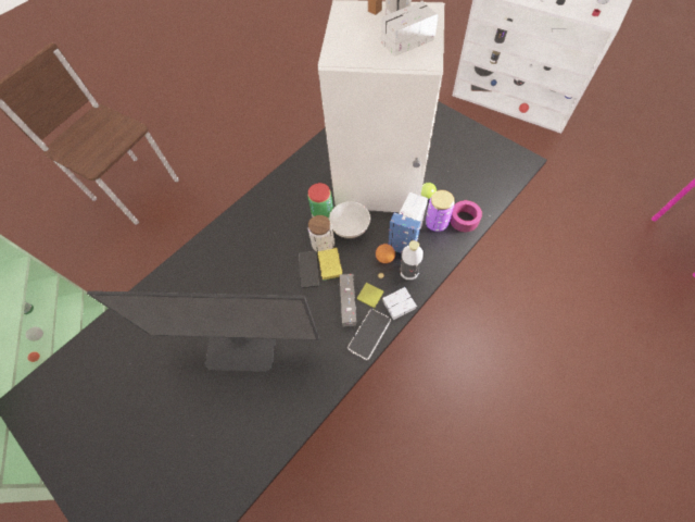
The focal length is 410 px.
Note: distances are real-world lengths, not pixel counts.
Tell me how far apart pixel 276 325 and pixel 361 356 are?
31.7 centimetres

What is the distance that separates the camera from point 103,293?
100.0 cm

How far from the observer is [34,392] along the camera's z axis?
51.98 inches

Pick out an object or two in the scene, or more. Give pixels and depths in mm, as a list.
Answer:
- phone (369, 334): 1348 mm
- box (408, 28): 1021 mm
- sponge (329, 264): 1455 mm
- tile (370, 295): 1417 mm

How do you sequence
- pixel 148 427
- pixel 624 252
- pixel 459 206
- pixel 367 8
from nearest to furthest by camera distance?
pixel 367 8 → pixel 148 427 → pixel 459 206 → pixel 624 252

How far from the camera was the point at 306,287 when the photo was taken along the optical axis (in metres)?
1.445

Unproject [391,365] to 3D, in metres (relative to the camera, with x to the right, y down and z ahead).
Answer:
(0.224, 0.534, 2.102)

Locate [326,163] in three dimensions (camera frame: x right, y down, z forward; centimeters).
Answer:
(-8.8, -40.2, 170.6)

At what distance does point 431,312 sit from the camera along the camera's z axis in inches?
87.59

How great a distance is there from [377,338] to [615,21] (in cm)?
217.6

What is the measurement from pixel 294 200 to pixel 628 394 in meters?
1.825

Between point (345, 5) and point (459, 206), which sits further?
point (459, 206)

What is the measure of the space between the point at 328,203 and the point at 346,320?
0.423 m

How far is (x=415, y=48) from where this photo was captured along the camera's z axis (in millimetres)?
1081

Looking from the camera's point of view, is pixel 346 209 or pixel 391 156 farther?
pixel 346 209

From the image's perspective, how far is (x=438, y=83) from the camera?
105.1 centimetres

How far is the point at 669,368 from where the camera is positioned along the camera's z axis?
6.669 feet

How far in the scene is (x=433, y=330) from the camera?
2.179 metres
